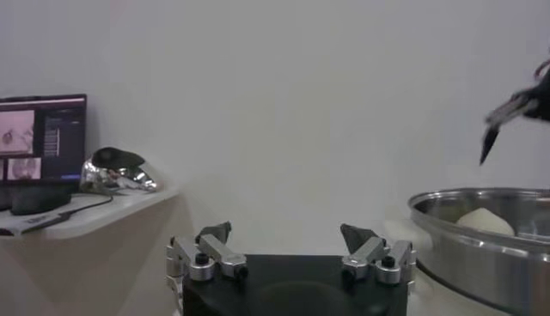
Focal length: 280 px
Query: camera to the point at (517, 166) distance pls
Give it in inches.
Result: 25.5
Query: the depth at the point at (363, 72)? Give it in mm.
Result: 674
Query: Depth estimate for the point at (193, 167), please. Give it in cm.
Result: 75.2
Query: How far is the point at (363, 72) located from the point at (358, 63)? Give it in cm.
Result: 2.5
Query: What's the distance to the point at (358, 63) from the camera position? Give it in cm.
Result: 67.4
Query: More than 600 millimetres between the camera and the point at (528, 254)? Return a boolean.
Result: false
